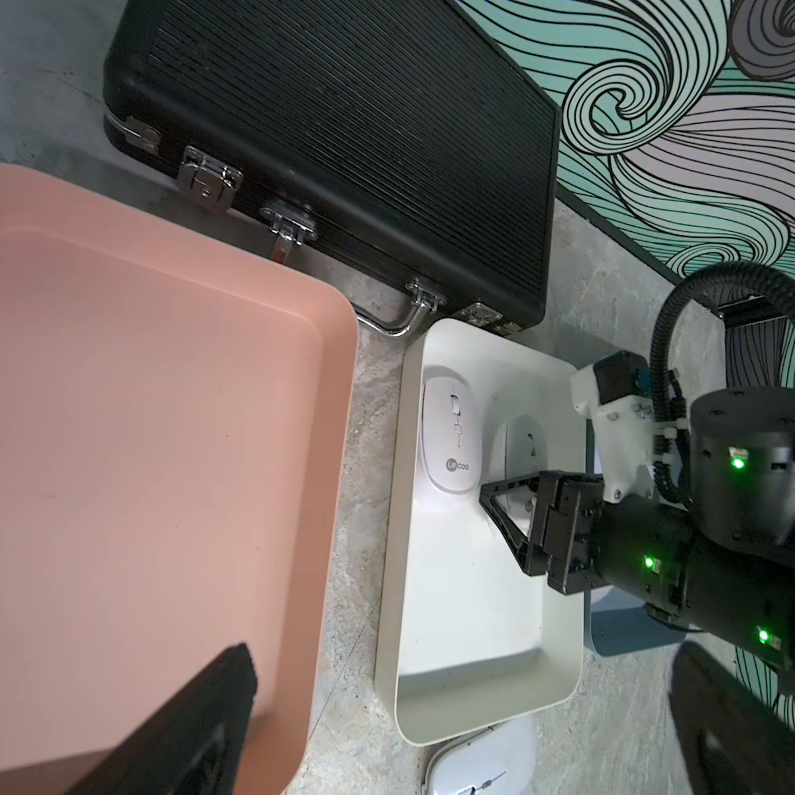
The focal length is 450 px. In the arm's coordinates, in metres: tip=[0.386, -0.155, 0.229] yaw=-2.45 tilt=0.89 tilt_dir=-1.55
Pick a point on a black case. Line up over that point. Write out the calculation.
Black case: pixel (360, 108)
Where the gripper would land: (237, 554)
Error right in the image ≈ 0.034 m
Error up in the image ≈ 0.253 m
Image right, in the arm's axes = (cos(yaw), sin(yaw)) = (cos(-2.45), sin(-2.45)) = (-0.770, -0.638)
Image up, in the arm's axes = (-sin(yaw), cos(yaw)) = (0.638, -0.770)
Move = error right × image right + error up × image up = 0.034 × (-0.770, -0.638) + 0.253 × (0.638, -0.770) = (0.135, -0.217) m
Target = tip + move = (0.386, -0.155) + (0.135, -0.217) = (0.521, -0.372) m
Length of the move = √(0.135² + (-0.217)²) = 0.256 m
Lined up before moving (within 0.02 m)? 0.256 ≥ 0.02, so no
